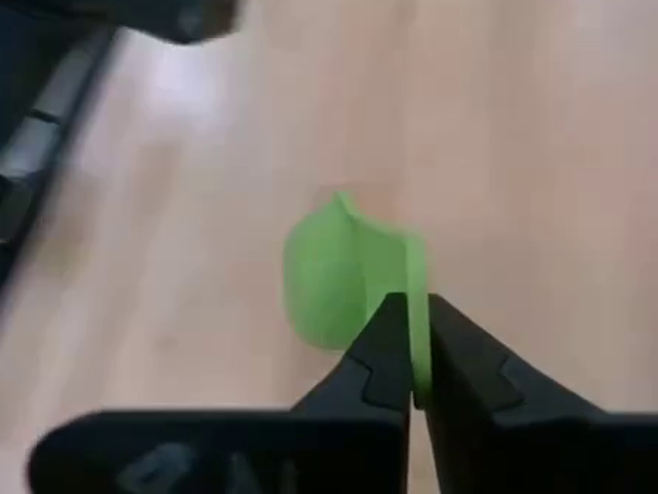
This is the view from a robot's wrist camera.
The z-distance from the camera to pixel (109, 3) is 0.142 m.
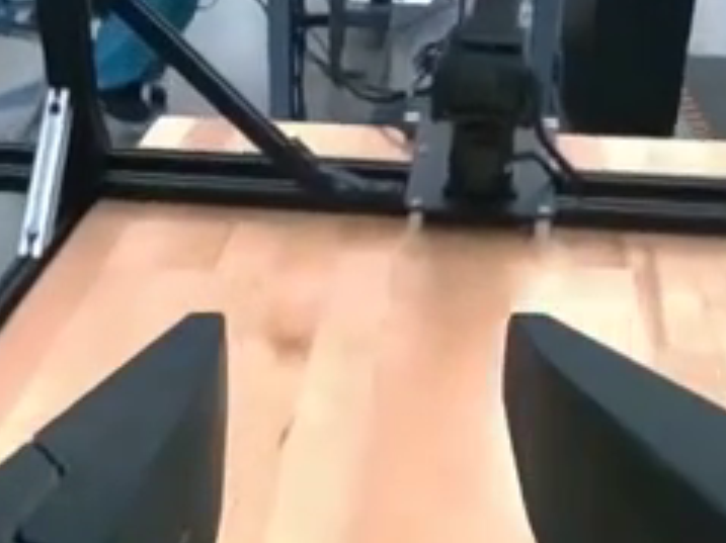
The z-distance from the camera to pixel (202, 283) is 0.784 m.
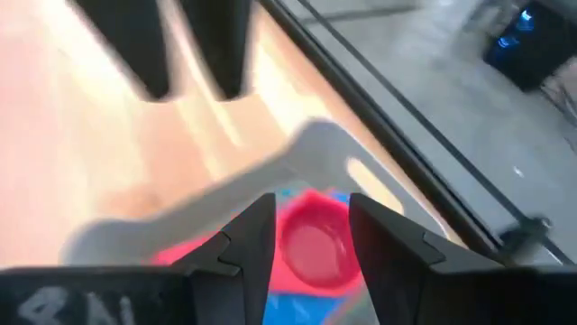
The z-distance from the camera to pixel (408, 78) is 2.033 m.
